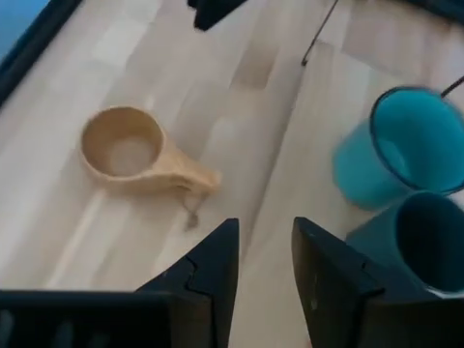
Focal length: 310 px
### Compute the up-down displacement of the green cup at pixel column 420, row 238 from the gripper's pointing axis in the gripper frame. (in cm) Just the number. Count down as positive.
+10

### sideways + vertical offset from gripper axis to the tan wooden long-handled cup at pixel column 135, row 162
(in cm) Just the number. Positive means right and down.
[-13, +6]

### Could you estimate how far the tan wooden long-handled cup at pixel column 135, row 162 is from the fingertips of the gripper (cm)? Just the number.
30

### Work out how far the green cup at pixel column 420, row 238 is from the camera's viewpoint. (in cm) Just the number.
29

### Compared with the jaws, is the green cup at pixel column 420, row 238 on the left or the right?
right

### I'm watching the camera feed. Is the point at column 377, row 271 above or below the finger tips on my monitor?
below

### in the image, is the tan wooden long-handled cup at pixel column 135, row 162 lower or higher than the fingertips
higher

